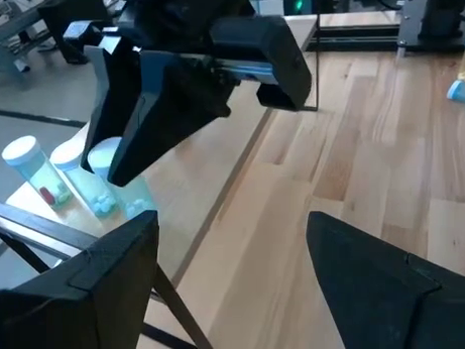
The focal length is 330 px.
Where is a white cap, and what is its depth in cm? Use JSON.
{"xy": [22, 148], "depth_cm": 24.6}
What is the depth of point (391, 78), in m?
0.544
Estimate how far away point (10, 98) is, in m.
3.018
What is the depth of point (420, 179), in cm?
39.0
